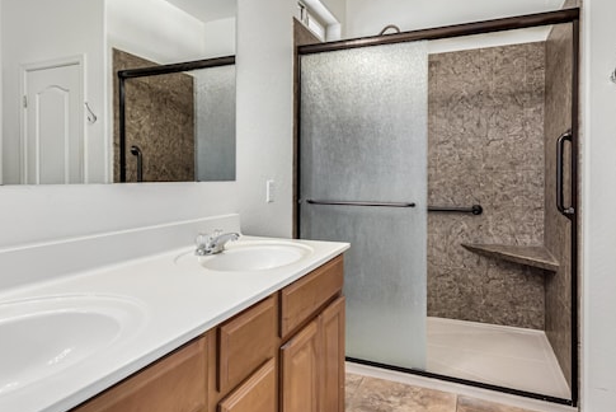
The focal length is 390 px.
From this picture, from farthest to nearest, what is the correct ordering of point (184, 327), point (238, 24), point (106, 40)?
point (238, 24) → point (106, 40) → point (184, 327)

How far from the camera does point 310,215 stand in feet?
7.73

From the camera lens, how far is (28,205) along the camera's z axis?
3.26ft

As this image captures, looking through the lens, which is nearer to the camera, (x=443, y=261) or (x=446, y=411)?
(x=446, y=411)

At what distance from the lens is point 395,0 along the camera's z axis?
3048 millimetres

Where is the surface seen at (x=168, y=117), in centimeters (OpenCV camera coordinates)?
(-54, -34, 145)

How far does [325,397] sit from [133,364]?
1026 millimetres

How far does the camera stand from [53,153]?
1.04m

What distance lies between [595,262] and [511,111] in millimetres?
1415

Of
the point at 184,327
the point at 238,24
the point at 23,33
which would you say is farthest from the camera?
the point at 238,24

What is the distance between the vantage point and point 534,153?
2776mm

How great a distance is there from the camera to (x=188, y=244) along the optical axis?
4.92 feet

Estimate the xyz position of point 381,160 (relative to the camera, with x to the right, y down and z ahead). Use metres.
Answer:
(0.41, -0.25, 2.14)

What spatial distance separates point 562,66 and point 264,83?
1.63 m

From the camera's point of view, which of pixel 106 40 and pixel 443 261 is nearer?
pixel 106 40

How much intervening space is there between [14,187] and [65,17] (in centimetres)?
49

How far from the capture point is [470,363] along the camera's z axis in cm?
242

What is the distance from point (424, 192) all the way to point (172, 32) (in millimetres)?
1428

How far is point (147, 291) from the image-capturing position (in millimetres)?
948

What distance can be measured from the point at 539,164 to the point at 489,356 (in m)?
1.36

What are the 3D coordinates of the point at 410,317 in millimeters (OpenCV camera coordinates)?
(560, 601, 2174)

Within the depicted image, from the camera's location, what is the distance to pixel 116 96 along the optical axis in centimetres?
121

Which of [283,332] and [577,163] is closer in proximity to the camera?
[283,332]
